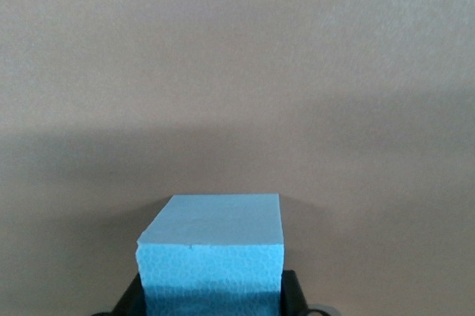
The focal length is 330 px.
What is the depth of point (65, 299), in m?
0.212
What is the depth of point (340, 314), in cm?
19.4
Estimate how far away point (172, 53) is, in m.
0.172
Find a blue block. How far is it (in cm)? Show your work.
Pixel: (211, 253)
Edges: (141, 281), (279, 281)
Apparent span = 279 - 141 = 138 px
True span: about 5.3 cm
Depth = focal length * true span / apparent span = 330 * 5.3 / 138 = 12.7 cm
